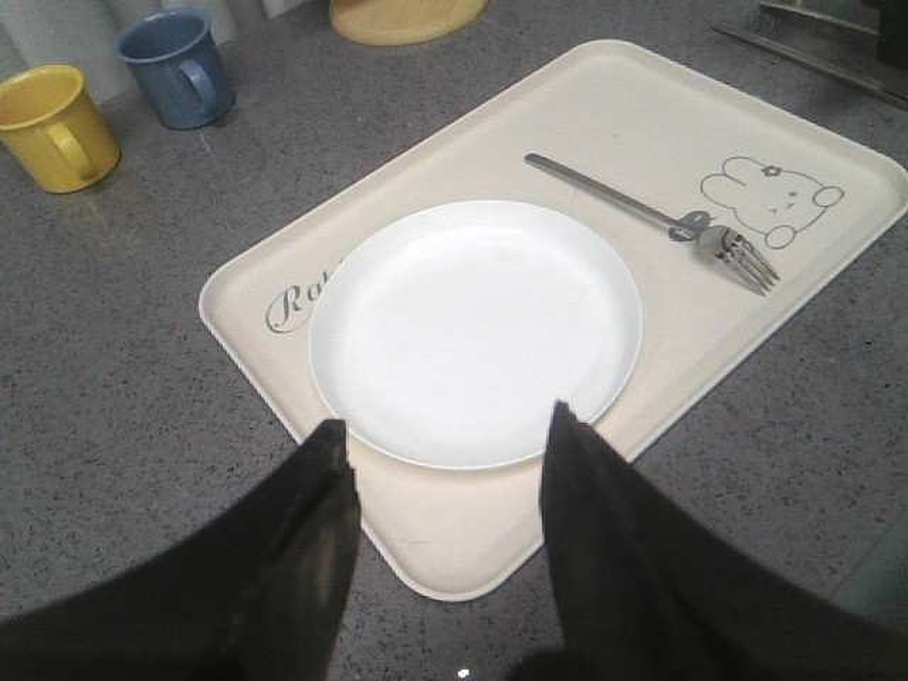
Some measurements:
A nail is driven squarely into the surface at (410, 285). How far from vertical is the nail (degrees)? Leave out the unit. 2
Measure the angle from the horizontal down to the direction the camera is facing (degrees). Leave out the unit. 53
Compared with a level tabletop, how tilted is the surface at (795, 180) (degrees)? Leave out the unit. 0
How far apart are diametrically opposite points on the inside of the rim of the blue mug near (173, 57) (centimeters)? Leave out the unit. 6
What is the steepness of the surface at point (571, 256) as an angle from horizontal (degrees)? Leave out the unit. 29
